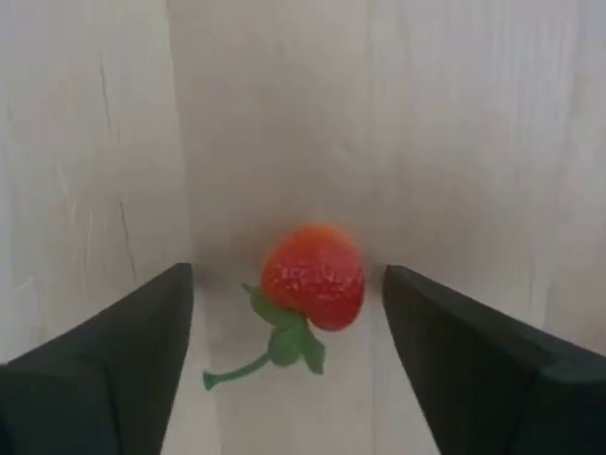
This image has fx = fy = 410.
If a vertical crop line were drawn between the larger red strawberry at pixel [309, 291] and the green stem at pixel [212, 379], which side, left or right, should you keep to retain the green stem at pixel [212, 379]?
left
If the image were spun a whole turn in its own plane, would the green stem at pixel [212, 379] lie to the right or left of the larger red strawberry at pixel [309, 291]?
left
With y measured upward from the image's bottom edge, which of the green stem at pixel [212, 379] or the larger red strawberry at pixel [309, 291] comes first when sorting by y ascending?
the green stem
